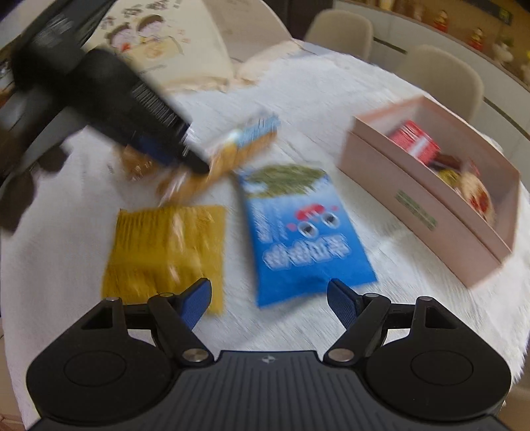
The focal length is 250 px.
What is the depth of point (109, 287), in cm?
16.4
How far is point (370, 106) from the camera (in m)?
0.363
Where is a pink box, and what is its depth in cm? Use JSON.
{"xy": [472, 249], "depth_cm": 16.4}
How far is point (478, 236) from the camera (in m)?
0.155
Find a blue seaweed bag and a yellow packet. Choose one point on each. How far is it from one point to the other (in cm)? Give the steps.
Blue seaweed bag: pixel (306, 243), depth ~ 18.4 cm
Yellow packet: pixel (164, 249), depth ~ 17.5 cm
Gap across the image ~ 10.7 cm
Depth gap = 18.4 - 17.5 = 0.9 cm
Straight-line distance = sqrt(gap across the image**2 + depth gap**2) = sqrt(10.7**2 + 0.9**2) = 10.7 cm
